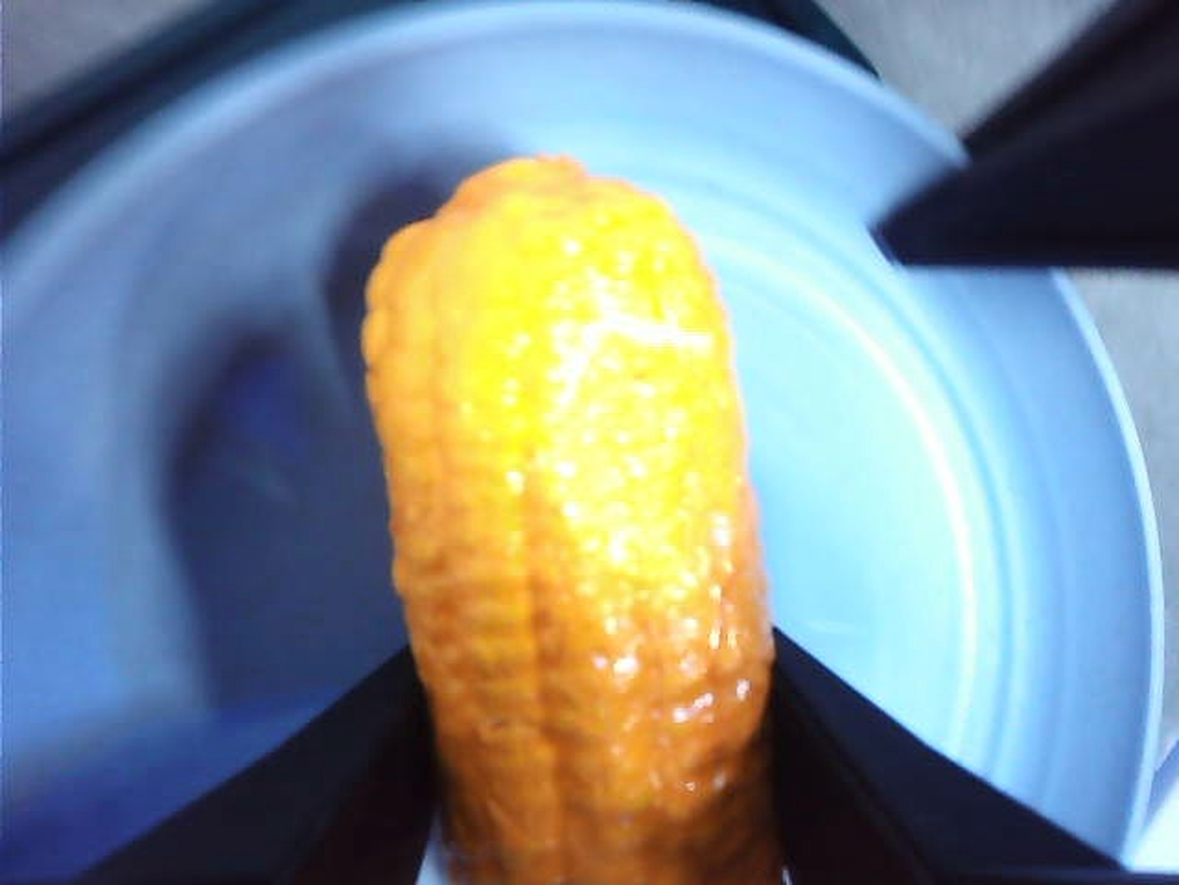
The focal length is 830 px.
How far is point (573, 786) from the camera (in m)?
0.097
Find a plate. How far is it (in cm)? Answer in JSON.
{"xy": [922, 517], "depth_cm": 18.9}
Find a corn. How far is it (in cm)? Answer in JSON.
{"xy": [571, 552], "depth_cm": 9.4}
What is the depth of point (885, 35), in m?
0.303
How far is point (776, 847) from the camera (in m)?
0.103
